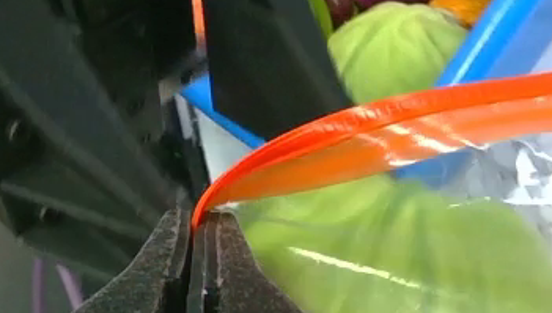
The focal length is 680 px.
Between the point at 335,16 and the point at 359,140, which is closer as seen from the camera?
the point at 359,140

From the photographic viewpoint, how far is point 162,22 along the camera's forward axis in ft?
0.668

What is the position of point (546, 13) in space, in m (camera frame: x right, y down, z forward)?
(0.141, -0.075, 0.362)

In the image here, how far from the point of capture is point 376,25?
1.234ft

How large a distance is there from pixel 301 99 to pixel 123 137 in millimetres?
59

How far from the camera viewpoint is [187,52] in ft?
0.730

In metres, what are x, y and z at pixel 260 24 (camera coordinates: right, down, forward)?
(-0.005, -0.037, 0.190)

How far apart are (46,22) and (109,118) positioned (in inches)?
0.99

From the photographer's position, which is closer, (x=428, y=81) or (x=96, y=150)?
(x=96, y=150)

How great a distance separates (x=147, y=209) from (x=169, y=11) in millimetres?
74

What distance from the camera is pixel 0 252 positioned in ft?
1.891

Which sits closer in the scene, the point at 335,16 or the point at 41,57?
the point at 41,57

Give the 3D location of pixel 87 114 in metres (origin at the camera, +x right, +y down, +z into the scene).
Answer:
(-0.042, -0.010, 0.151)

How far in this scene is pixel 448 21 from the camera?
14.69 inches

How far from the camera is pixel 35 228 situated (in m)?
0.192

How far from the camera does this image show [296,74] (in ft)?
0.622

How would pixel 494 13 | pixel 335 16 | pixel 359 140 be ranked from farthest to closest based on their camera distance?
pixel 335 16, pixel 494 13, pixel 359 140

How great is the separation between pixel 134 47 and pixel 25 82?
0.187ft

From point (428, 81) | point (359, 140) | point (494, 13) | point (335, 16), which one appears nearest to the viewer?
point (359, 140)

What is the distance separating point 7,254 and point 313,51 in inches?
18.44

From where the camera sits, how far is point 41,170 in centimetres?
17.9

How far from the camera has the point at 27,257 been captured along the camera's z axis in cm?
55.9

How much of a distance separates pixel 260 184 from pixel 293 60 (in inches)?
2.39
